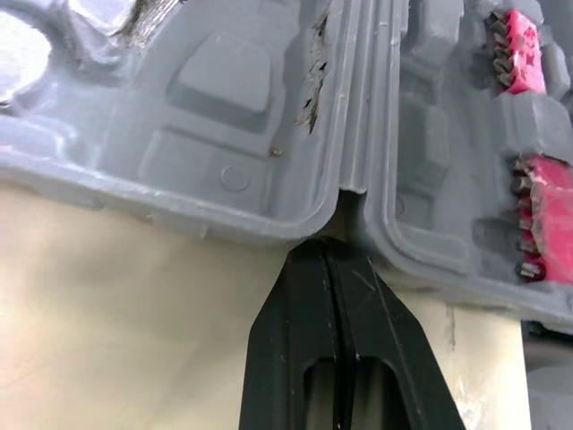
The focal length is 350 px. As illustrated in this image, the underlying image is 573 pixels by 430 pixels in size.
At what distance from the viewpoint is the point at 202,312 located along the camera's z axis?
88 millimetres

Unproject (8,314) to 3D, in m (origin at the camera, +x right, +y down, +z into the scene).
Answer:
(-0.062, 0.023, 0.076)

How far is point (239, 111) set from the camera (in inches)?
3.98

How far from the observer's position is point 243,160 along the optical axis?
9.6 centimetres

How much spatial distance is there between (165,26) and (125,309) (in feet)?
0.262

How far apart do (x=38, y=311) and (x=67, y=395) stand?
1.9cm

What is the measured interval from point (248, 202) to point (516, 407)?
0.104 metres

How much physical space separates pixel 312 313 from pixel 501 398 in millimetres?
86

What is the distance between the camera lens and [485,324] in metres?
0.115

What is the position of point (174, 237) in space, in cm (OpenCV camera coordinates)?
(-3.0, 0.7, 9.0)

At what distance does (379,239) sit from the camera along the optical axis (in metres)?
0.082

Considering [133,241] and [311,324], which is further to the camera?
[133,241]

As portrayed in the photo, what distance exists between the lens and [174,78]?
98mm

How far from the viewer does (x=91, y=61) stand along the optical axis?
0.092m

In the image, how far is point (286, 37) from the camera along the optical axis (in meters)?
0.116

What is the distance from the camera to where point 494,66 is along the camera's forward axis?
143mm

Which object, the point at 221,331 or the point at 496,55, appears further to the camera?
the point at 496,55

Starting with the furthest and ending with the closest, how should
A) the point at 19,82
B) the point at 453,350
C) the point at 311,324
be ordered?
the point at 453,350 > the point at 19,82 > the point at 311,324

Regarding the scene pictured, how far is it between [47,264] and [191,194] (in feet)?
0.119

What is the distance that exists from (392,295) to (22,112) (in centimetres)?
9.2

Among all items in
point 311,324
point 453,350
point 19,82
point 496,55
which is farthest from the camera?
point 496,55

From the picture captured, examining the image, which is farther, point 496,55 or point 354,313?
point 496,55

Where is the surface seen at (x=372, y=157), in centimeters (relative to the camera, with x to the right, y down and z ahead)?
(2.1, -1.4, 9.1)
